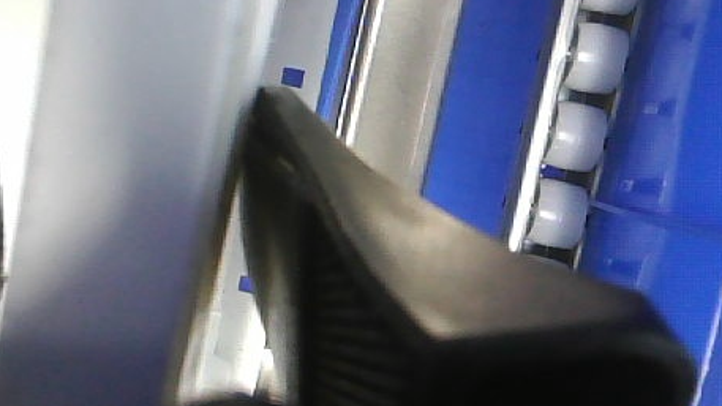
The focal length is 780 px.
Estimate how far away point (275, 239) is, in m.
0.104
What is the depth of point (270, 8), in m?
0.101
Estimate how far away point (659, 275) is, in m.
0.256
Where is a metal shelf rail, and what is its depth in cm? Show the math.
Location: (413, 24)
Endpoints: (375, 2), (457, 20)
Span in pixels = sqrt((457 - 375)**2 + (20 - 2)**2) = 84 px
Actual span ~ 2.9 cm
Distance = focal length * actual span / span in pixels = 780 * 2.9 / 84 = 26.9 cm
